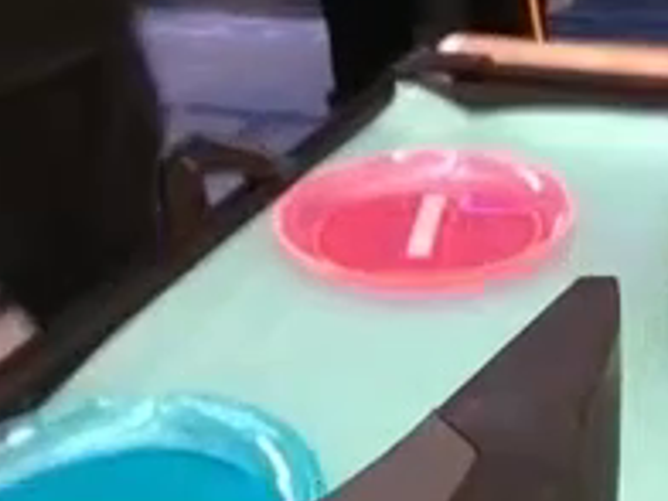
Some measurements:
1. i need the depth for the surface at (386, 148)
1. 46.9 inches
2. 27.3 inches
2. 27.3 inches
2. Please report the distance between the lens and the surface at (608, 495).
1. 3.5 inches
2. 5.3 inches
1. 3.5 inches
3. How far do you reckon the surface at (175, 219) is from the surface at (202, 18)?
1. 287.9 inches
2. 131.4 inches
2. 131.4 inches
